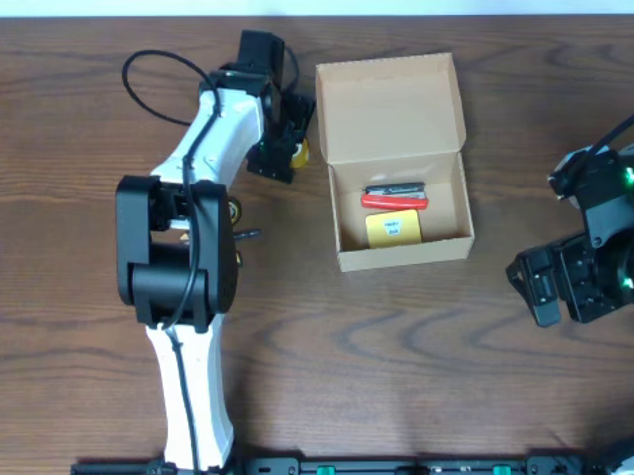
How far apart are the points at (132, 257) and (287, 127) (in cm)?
35.6
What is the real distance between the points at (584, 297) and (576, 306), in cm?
1.0
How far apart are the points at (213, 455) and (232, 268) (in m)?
0.217
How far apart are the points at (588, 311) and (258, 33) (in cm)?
53.1
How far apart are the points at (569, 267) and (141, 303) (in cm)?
37.8
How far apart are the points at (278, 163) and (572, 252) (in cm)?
51.7
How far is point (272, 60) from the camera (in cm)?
78.9
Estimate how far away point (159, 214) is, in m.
0.576
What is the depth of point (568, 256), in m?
0.482
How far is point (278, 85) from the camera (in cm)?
80.5
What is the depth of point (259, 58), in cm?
76.6
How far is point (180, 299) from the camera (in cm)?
55.9
